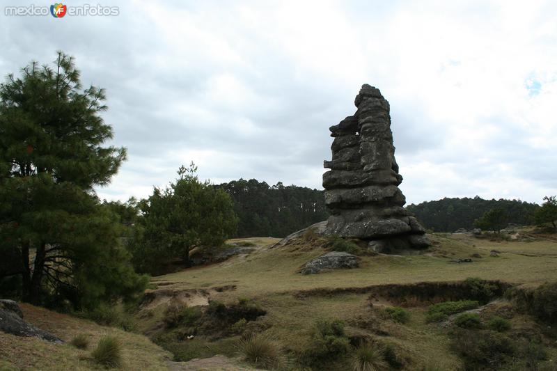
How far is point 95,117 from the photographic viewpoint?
15305 millimetres

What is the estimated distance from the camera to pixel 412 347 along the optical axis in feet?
37.9

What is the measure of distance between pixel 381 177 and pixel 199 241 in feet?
58.3

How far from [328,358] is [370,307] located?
3.51m

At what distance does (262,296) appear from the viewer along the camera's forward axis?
52.8 feet

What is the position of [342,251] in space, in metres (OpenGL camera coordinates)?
(4.16, -4.27, -25.73)

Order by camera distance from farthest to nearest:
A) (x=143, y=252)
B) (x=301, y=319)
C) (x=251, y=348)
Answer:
(x=143, y=252) > (x=301, y=319) > (x=251, y=348)

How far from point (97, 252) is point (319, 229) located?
21.7 metres

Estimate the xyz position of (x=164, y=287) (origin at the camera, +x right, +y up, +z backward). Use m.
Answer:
(-6.30, -5.62, -22.03)

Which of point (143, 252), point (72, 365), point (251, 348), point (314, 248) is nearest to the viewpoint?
point (72, 365)

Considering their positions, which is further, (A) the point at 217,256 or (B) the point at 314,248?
(A) the point at 217,256

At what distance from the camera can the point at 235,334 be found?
44.8 ft

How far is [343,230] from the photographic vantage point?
29844 millimetres

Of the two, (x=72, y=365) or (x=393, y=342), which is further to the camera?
(x=393, y=342)

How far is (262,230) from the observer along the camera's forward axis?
79.8 metres

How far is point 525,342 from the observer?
1134cm

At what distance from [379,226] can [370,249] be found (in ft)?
7.62

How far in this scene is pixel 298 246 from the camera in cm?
3064

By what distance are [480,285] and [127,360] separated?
12911 mm

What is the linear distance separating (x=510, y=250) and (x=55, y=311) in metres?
32.6

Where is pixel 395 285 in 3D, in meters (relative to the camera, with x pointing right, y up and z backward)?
(4.87, -4.14, -16.55)

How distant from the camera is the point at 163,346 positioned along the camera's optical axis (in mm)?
13344

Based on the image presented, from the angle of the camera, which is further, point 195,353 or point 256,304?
point 256,304
